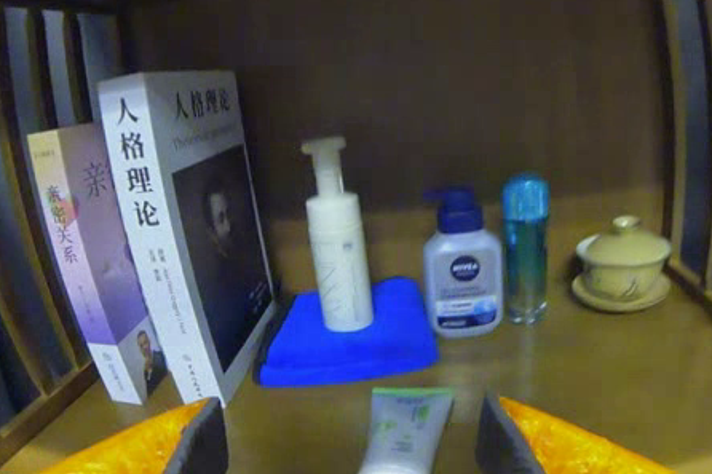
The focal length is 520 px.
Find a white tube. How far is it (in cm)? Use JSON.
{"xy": [406, 409], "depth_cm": 29.9}
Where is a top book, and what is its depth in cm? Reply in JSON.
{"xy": [165, 110], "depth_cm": 31.1}
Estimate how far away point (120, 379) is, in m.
0.336
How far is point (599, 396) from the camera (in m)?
0.300
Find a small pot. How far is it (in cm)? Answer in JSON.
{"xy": [620, 281], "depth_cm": 39.0}
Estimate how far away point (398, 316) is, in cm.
42.6
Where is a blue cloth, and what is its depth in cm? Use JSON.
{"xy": [315, 358], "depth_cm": 36.9}
